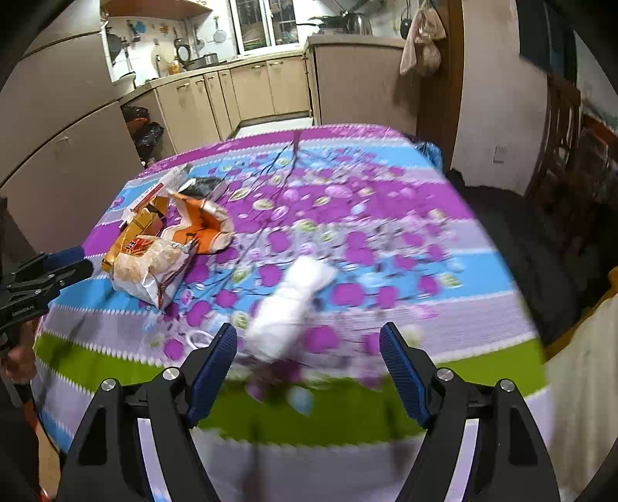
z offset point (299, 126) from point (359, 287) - 1.938 m.
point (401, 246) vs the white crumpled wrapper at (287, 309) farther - Point (401, 246).
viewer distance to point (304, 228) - 0.229 m.
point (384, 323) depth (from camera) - 0.158 m.
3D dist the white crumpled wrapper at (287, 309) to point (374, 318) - 0.060 m.
